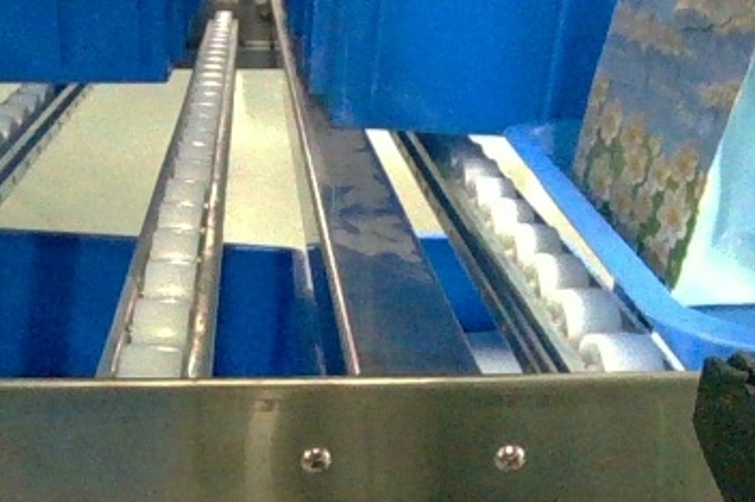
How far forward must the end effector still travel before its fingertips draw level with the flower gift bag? About 21.8 cm
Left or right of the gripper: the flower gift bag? Right
